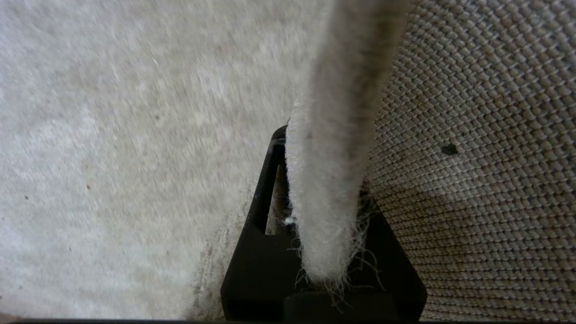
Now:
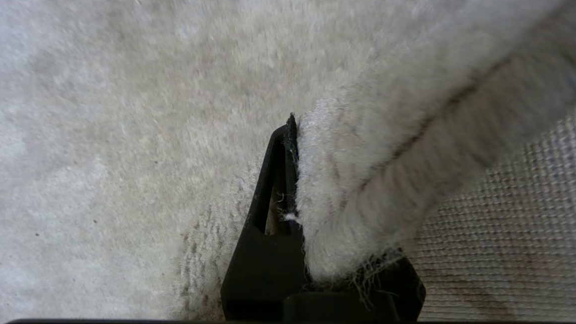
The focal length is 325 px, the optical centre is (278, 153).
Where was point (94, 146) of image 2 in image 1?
[81, 93]
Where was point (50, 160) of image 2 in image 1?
[31, 110]
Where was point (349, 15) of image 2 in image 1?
out of view
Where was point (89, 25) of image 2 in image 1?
out of view
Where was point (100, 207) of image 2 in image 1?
[93, 170]
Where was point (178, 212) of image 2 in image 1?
[185, 182]
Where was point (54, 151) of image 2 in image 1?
[35, 98]
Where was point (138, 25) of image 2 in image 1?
out of view
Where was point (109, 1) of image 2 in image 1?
out of view
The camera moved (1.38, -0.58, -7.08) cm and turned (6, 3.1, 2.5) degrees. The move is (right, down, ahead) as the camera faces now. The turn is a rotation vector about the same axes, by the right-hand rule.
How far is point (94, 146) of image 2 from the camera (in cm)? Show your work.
Same point in image 1: (81, 93)
Lens distortion: small
With the camera's turn undone = (81, 93) rotated by (-6, -3.1, -2.5) degrees = (57, 135)
Disparity in x = 57 - 94 = -37 px
Pixels from centre = 57 - 278 = -221 px
Depth = (focal length × move right - pixels from centre × move ahead) / disparity = (325 × 1.38 - (-221) × (-7.08)) / (-37) = (448.5 - 1564.68) / (-37) = -1116.18 / (-37) = 30.2 cm
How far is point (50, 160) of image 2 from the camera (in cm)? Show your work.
Same point in image 1: (31, 110)
Lens distortion: small
With the camera's turn undone = (31, 110) rotated by (-6, -3.1, -2.5) degrees = (3, 155)
Disparity in x = 3 - 50 = -47 px
Pixels from centre = 3 - 278 = -275 px
Depth = (focal length × move right - pixels from centre × move ahead) / disparity = (325 × 1.38 - (-275) × (-7.08)) / (-47) = (448.5 - 1947) / (-47) = -1498.5 / (-47) = 31.9 cm
